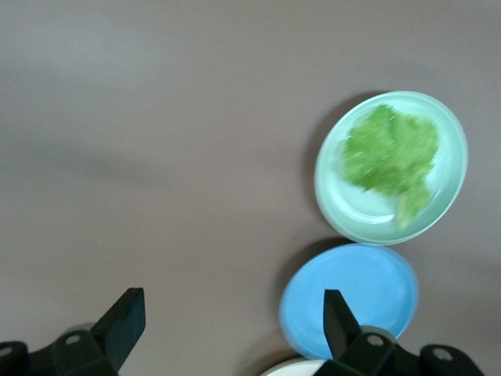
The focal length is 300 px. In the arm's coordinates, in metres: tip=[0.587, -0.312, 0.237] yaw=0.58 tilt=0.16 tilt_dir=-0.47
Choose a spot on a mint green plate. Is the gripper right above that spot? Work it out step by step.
Mint green plate: at (361, 215)
Going straight down, the gripper lands at: (230, 195)
Error right in the image ≈ 0.179 m
Error up in the image ≈ -0.031 m
Image right, in the arm's axes = (cos(yaw), sin(yaw)) = (cos(0.58), sin(0.58)) = (0.836, 0.548)
Image up, in the arm's axes = (-sin(yaw), cos(yaw)) = (-0.548, 0.836)
Move = error right * image right + error up * image up = 0.179 * (0.836, 0.548) + (-0.031) * (-0.548, 0.836) = (0.167, 0.072) m
New position = tip + move = (0.587, -0.312) + (0.167, 0.072) = (0.754, -0.240) m
Length of the move = sqrt(0.167^2 + 0.072^2) = 0.182 m
Lined up (within 0.02 m)? 0.182 >= 0.02, so no
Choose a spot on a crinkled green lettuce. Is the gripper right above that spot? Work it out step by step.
Crinkled green lettuce: at (390, 149)
Going straight down, the gripper lands at: (230, 195)
Error right in the image ≈ 0.208 m
Error up in the image ≈ 0.060 m
Image right, in the arm's axes = (cos(yaw), sin(yaw)) = (cos(0.58), sin(0.58)) = (0.836, 0.548)
Image up, in the arm's axes = (-sin(yaw), cos(yaw)) = (-0.548, 0.836)
Move = error right * image right + error up * image up = 0.208 * (0.836, 0.548) + 0.060 * (-0.548, 0.836) = (0.141, 0.164) m
New position = tip + move = (0.587, -0.312) + (0.141, 0.164) = (0.728, -0.148) m
Length of the move = sqrt(0.141^2 + 0.164^2) = 0.216 m
Lined up (within 0.02 m)? 0.216 >= 0.02, so no
